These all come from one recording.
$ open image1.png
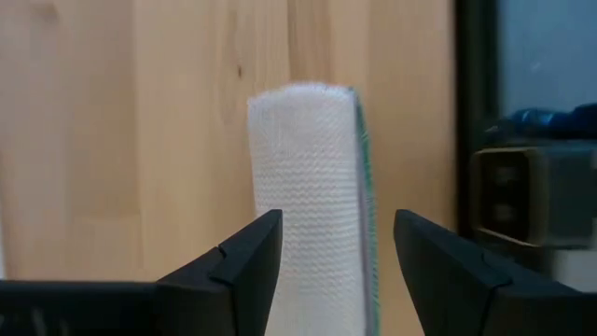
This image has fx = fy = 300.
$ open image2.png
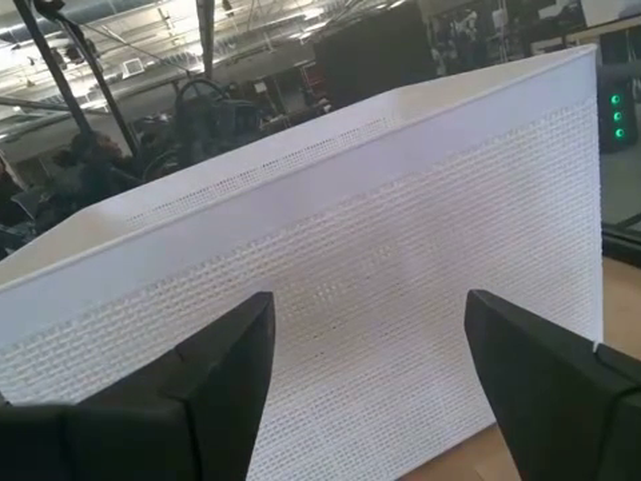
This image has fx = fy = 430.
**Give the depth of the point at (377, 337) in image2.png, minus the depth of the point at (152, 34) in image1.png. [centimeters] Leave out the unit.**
3.8

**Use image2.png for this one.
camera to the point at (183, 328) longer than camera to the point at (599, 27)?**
no

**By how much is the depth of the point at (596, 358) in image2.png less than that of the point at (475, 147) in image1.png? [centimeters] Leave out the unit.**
12.7

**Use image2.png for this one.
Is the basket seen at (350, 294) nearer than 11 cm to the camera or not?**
no

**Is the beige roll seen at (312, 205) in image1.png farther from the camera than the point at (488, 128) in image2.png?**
no

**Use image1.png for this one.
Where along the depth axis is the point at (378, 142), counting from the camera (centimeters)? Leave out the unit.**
19.7

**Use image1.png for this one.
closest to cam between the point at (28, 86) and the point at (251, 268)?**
point at (251, 268)

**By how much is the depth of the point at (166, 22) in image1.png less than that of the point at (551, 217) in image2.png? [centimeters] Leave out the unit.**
5.2

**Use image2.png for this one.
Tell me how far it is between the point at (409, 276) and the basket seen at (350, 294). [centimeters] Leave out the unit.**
3.3

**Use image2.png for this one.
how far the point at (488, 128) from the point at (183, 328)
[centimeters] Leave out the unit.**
17.6

